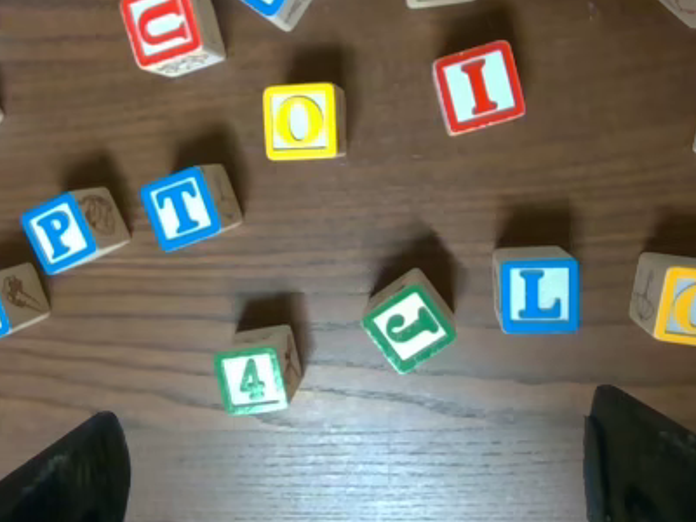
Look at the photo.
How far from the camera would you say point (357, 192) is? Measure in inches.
10.2 inches
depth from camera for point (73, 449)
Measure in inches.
3.1 inches
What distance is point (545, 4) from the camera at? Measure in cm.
23.4 centimeters
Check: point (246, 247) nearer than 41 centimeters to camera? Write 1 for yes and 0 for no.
1
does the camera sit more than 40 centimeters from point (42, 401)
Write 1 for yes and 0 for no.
0
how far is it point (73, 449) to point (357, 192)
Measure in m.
0.195 meters
